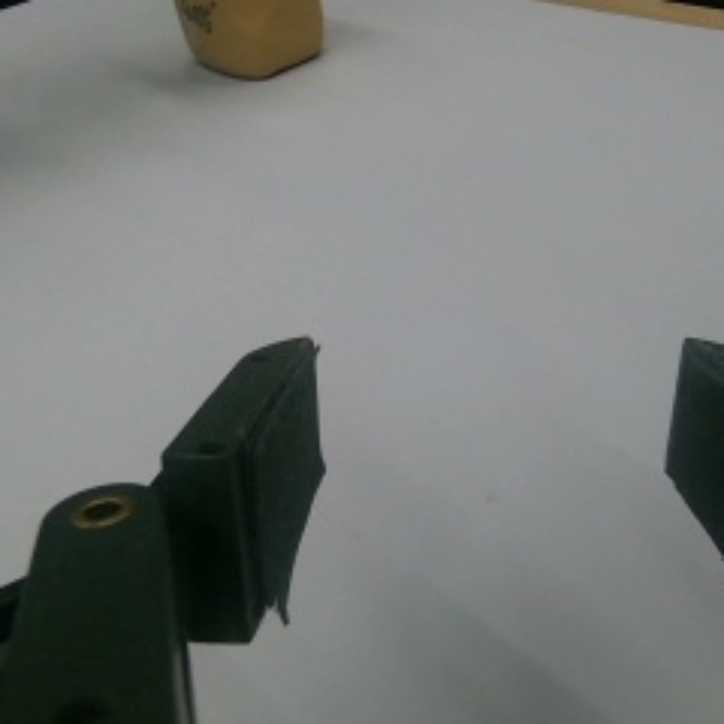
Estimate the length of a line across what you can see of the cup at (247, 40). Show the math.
Actual size ≈ 7.3 cm
Edges: (188, 40), (321, 40)
Size in the image = 321 - 188 = 133 px
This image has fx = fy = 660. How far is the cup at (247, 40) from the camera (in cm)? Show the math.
Distance from the camera = focal length * actual size / size in the image = 660 * 7.3 / 133 = 36.2 cm
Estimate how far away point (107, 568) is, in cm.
6.1
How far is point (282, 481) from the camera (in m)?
0.085
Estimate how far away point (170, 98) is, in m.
0.353
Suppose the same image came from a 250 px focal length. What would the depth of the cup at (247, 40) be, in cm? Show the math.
Distance from the camera = focal length * actual size / size in the image = 250 * 7.3 / 133 = 13.7 cm
